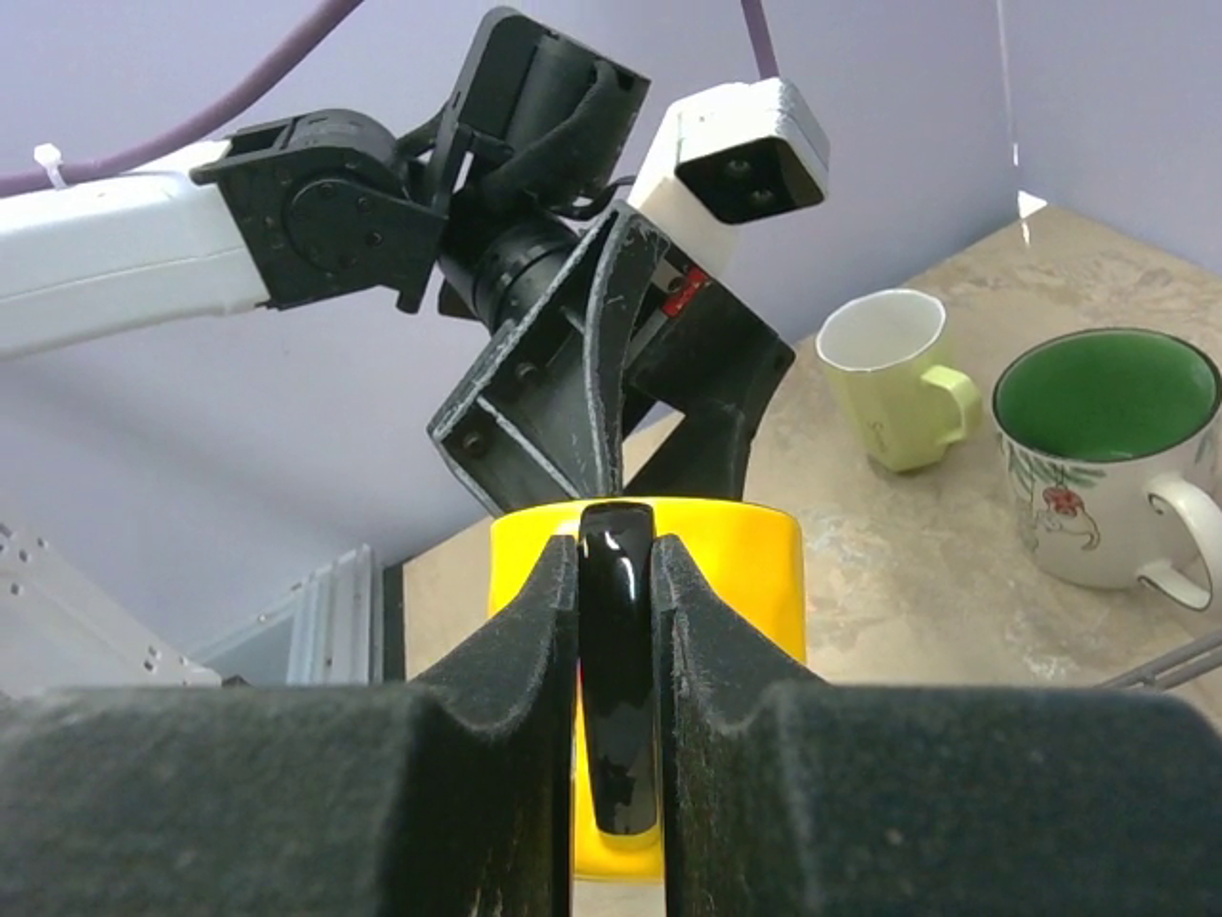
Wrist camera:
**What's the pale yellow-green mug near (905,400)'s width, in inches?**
3.0

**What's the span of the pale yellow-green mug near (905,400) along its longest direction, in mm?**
124

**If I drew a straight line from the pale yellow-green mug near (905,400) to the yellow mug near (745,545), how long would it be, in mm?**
344

